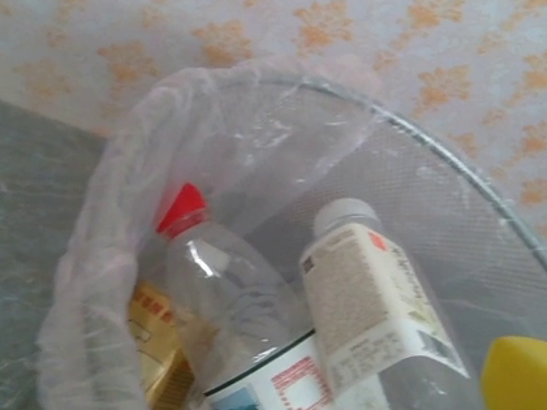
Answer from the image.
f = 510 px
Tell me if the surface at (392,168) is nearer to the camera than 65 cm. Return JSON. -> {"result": true}
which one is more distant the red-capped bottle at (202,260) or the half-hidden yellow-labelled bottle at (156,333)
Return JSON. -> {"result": "half-hidden yellow-labelled bottle"}
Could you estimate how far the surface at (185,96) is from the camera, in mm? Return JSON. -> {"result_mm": 211}
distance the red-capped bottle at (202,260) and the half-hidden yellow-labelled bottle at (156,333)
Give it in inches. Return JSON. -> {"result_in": 3.8}
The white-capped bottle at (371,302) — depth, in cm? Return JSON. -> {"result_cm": 24.0}
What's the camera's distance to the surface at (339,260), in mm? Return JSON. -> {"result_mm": 265}
